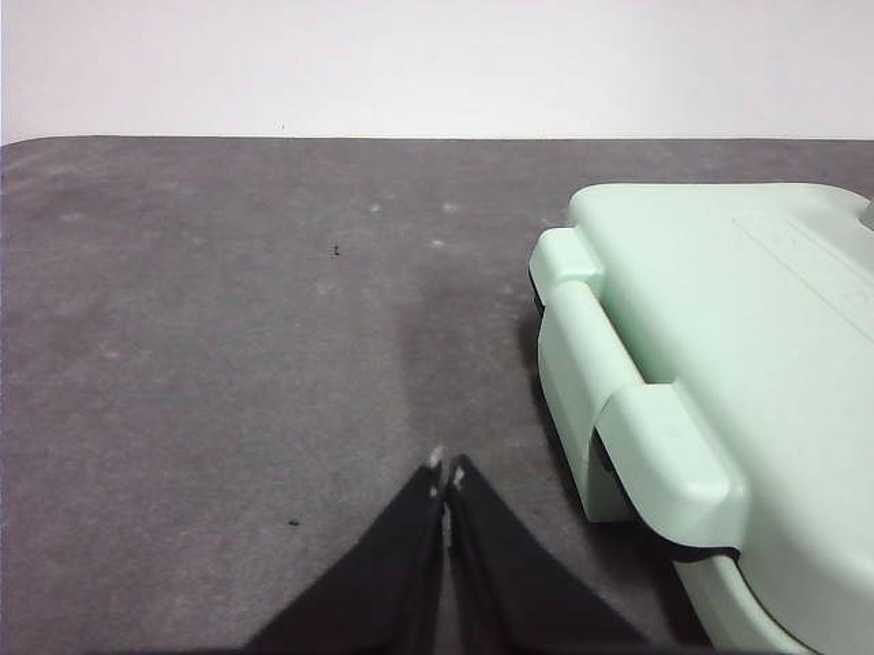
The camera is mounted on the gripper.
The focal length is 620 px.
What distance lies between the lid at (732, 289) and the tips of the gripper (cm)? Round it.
approximately 17 centimetres
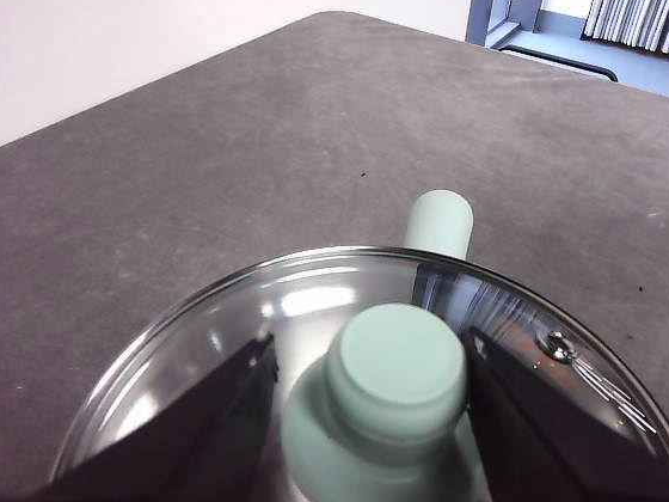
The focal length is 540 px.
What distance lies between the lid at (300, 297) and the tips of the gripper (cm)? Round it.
approximately 6 centimetres
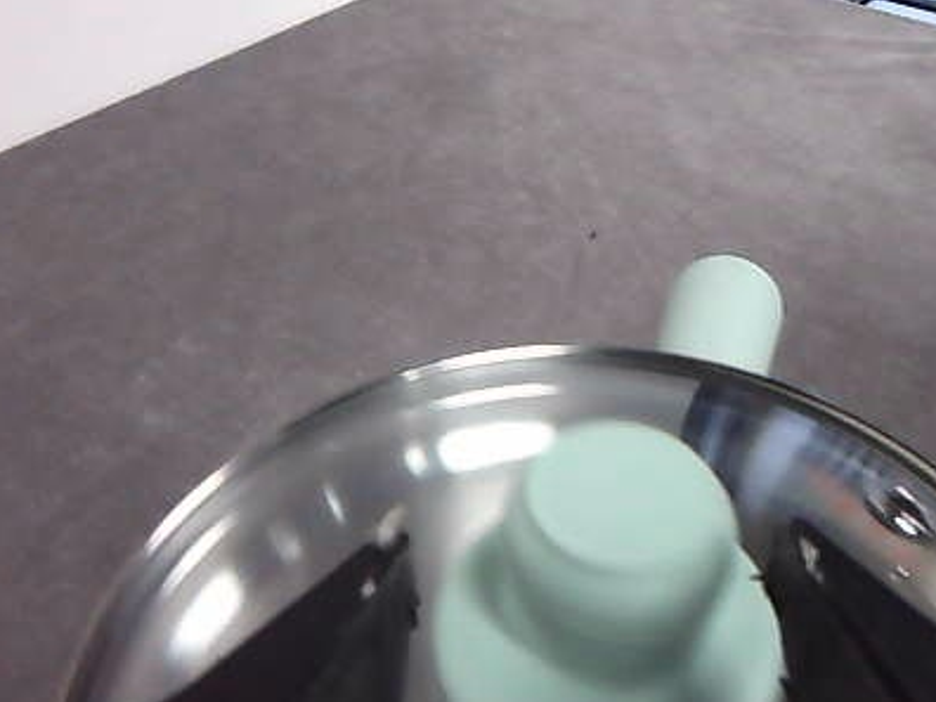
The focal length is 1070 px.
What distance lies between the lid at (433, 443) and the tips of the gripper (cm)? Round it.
approximately 9 centimetres
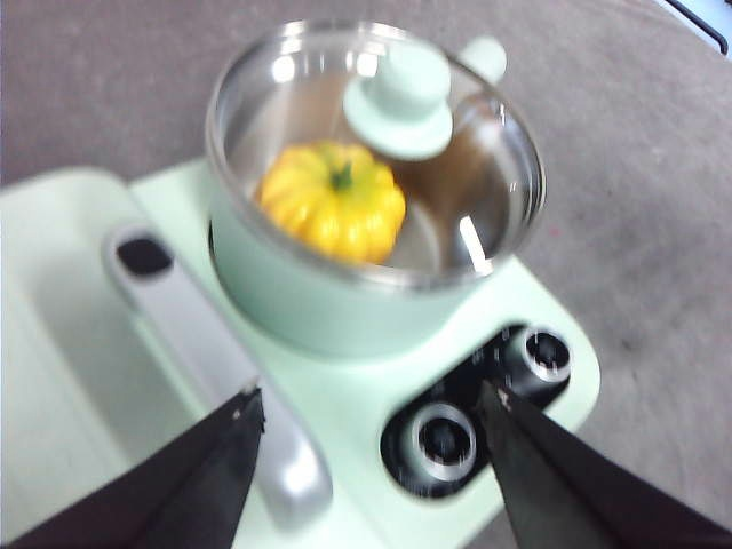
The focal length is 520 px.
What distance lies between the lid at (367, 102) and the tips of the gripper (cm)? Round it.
approximately 14 centimetres
